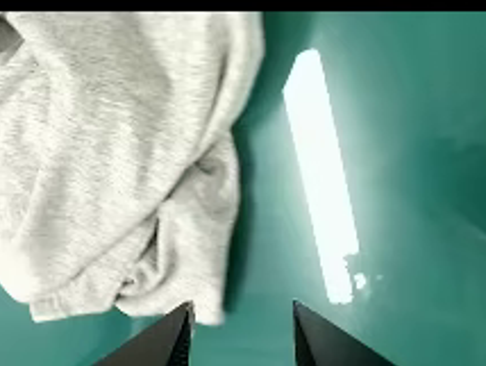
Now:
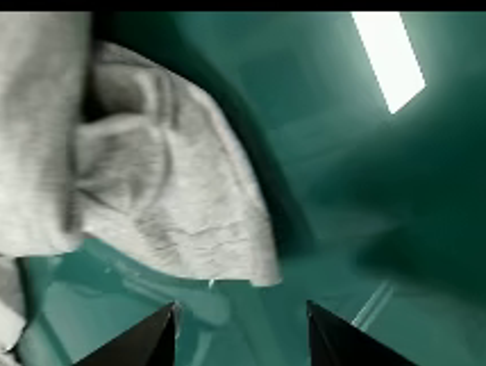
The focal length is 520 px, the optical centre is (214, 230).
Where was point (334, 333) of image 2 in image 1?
on the gripper
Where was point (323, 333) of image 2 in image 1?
on the gripper
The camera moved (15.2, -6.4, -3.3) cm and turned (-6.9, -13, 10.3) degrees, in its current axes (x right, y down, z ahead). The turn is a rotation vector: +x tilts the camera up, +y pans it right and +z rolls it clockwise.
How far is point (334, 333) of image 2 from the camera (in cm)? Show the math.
In image 1: it moves with the camera, so can't triangulate
Estimated depth ≈ 16.3 cm
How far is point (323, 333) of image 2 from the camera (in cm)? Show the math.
In image 1: it moves with the camera, so can't triangulate
Estimated depth ≈ 16.6 cm
